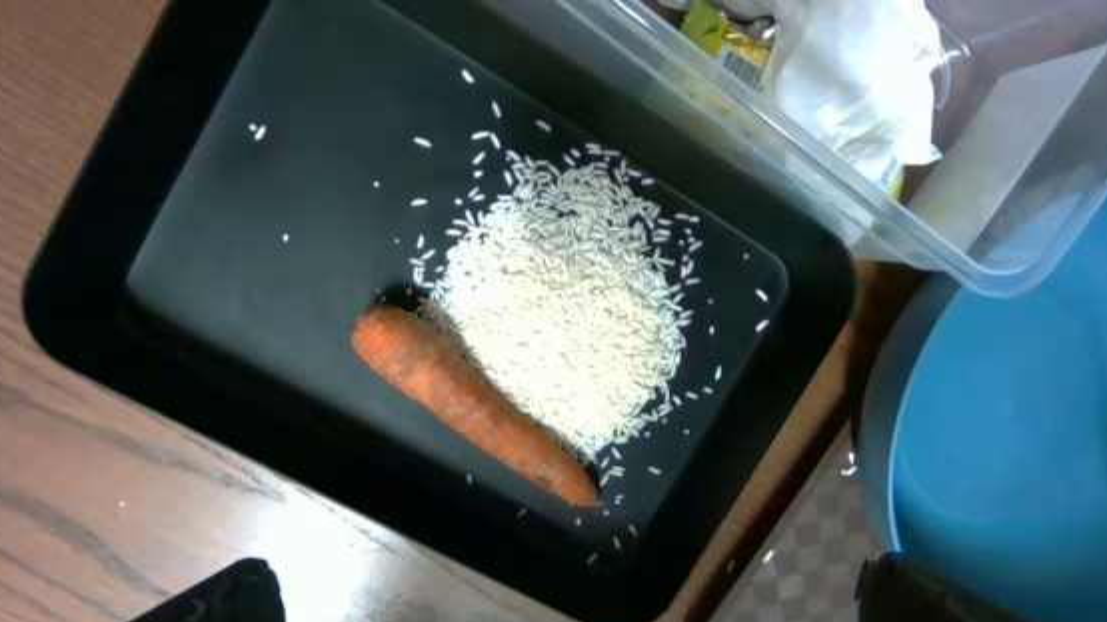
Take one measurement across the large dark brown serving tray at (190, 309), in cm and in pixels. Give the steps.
True size ≈ 27.2 cm
Opposite edges: (117, 106), (773, 434)
Apparent size = sqrt((773 - 117)^2 + (434 - 106)^2) = 733 px
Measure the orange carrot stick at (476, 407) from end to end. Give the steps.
True size ≈ 12.9 cm
Opposite edges: (360, 317), (598, 502)
Apparent size = sqrt((598 - 360)^2 + (502 - 317)^2) = 301 px
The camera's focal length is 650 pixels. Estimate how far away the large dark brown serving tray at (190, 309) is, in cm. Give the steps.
Distance = focal length * true size / apparent size = 650 * 27.2 / 733 = 24.1 cm
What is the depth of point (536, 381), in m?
0.283
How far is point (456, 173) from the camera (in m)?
0.271
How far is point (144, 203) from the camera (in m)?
0.252
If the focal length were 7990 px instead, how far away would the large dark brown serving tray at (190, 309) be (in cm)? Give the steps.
Distance = focal length * true size / apparent size = 7990 * 27.2 / 733 = 296.5 cm
